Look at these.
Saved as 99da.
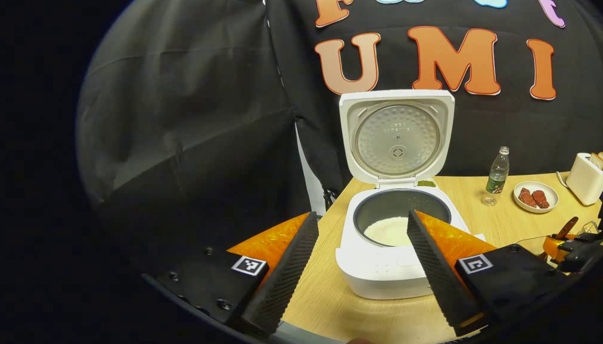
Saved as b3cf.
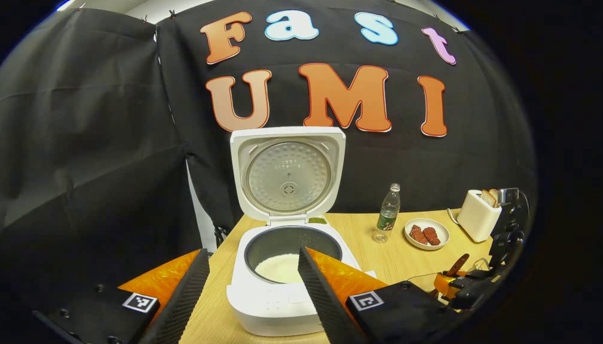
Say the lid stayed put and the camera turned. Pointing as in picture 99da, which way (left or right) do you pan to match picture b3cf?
right
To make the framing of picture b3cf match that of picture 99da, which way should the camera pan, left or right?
left
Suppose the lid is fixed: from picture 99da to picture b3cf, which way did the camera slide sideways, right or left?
right
